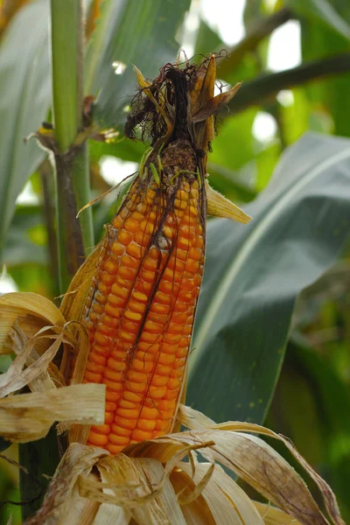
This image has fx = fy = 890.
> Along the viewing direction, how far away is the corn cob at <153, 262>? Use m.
0.450 m
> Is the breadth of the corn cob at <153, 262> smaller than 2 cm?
No
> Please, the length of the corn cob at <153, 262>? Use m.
0.200 m
